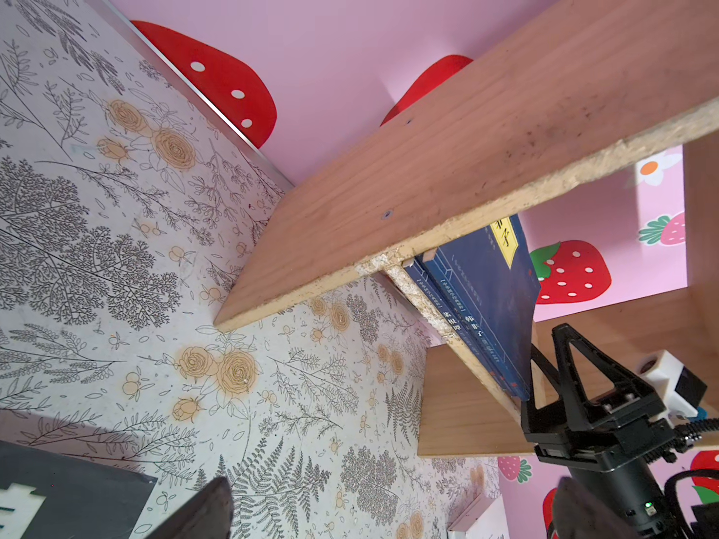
> Is the gap between the gripper fingertips and the central navy book located at (x=481, y=269) at most 400 millimeters, measured in a straight line? (yes/no)
yes
> Straight-line check: does the yellow label located at (x=507, y=236) lie within 600 millimeters of the fingertips? (yes/no)
yes
